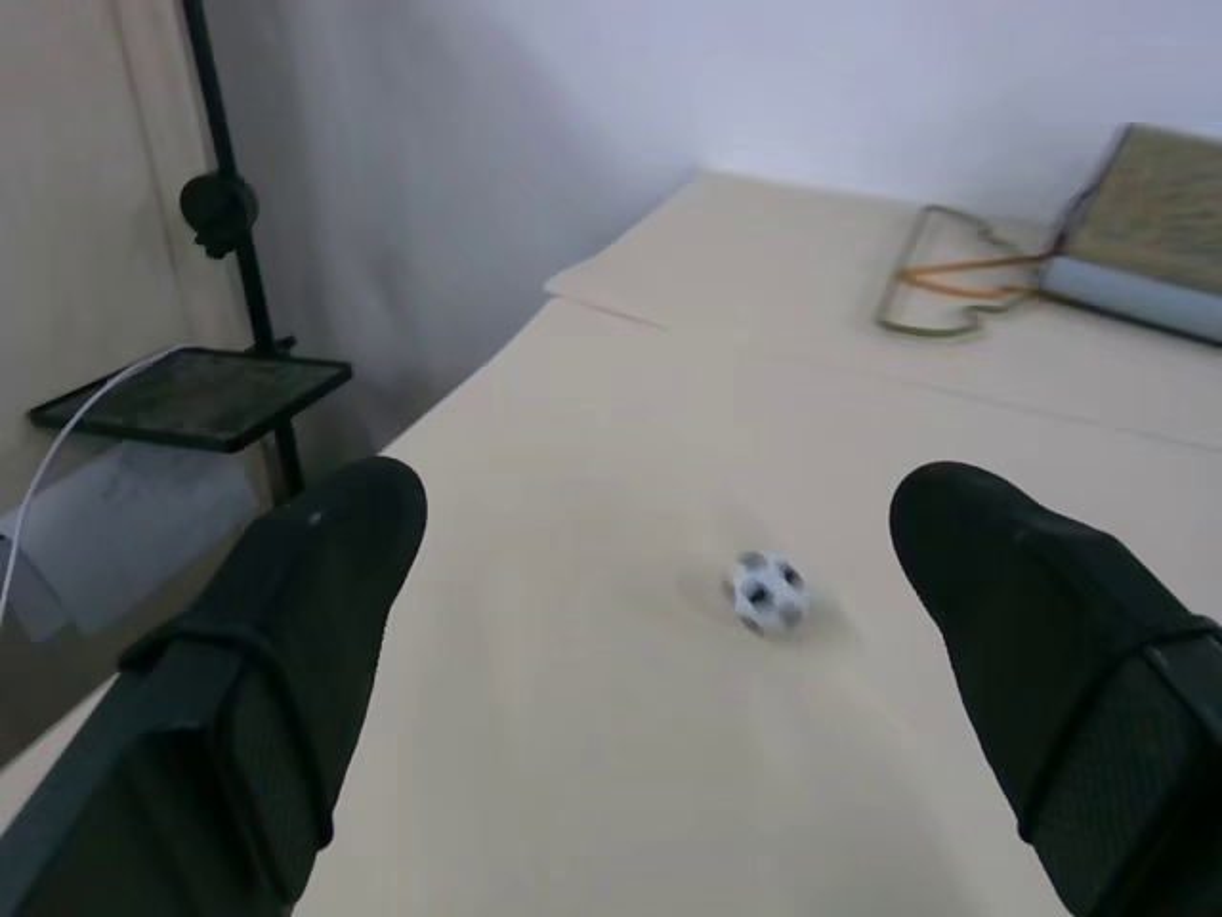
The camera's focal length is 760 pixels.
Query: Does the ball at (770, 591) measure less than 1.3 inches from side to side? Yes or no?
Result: Yes
